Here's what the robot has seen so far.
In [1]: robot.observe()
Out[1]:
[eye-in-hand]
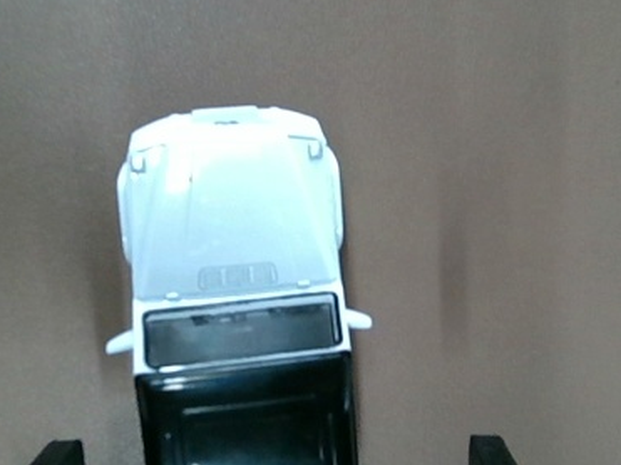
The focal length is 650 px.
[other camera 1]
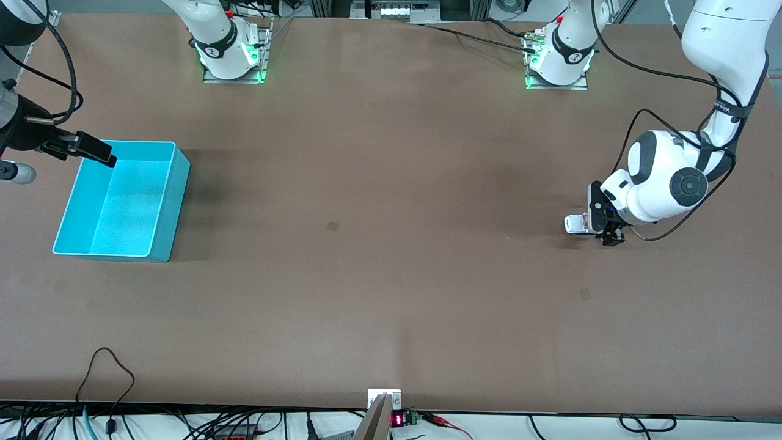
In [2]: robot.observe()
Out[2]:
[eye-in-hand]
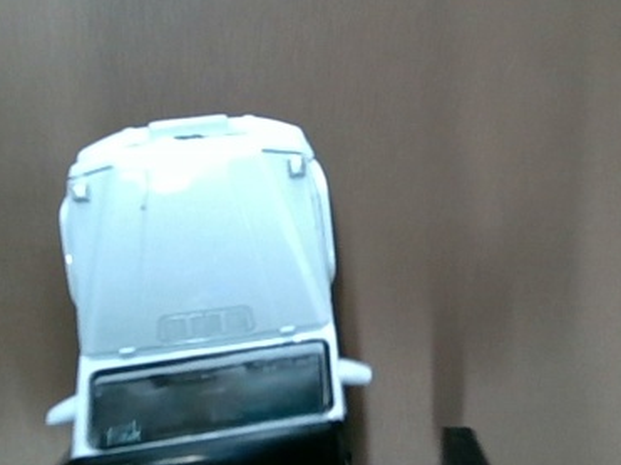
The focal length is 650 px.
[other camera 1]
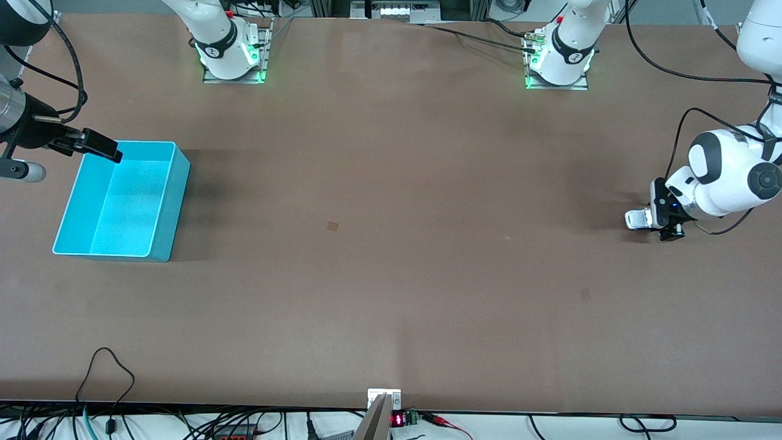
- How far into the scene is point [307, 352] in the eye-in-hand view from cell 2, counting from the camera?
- 12.4cm or so.
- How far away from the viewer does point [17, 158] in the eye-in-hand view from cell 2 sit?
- That's 14.0cm.
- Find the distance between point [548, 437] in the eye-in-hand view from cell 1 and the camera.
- 19.6cm.
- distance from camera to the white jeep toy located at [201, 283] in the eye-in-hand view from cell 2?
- Close to 12.5cm.
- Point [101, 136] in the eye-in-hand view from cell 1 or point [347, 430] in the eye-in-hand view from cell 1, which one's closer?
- Point [347, 430] in the eye-in-hand view from cell 1 is in front.
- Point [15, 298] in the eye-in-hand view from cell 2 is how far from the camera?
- Maybe 14.4cm.
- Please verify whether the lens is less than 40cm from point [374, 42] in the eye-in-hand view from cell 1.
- yes
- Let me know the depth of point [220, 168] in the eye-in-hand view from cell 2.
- It's about 12.7cm away.
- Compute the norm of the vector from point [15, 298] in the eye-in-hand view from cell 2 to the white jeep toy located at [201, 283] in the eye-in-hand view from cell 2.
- Looks like 4.8cm.
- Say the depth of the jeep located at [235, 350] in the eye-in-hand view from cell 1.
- Close to 13.2cm.
